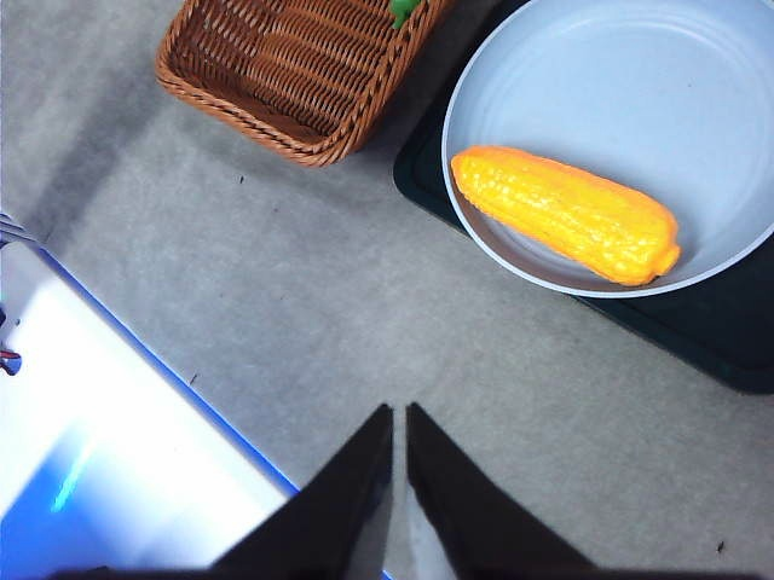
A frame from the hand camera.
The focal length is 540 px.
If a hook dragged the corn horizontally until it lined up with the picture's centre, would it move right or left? left
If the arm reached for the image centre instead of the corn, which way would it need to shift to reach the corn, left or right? right
